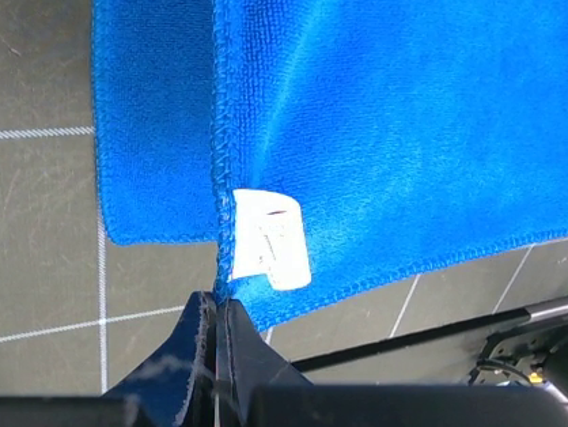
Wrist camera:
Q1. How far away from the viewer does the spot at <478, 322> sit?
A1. 45.2 cm

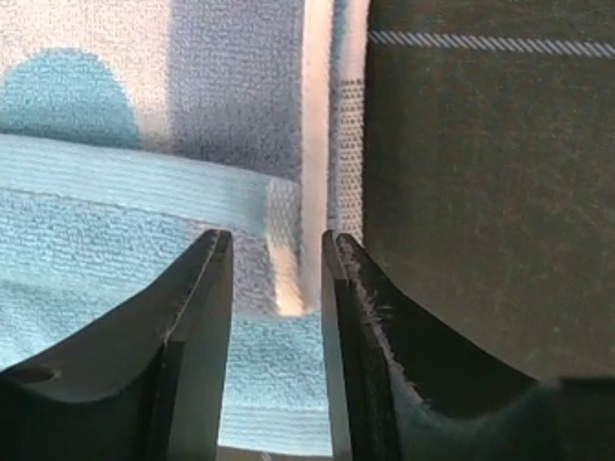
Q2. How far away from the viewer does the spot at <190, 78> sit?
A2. 16.8 cm

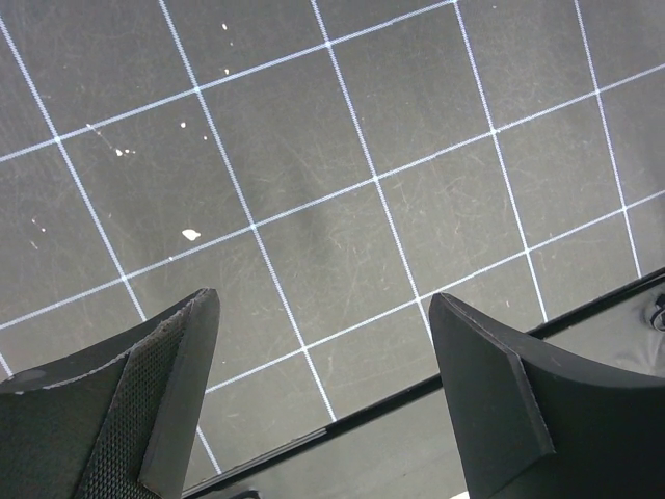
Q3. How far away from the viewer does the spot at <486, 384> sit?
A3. 9.7 cm

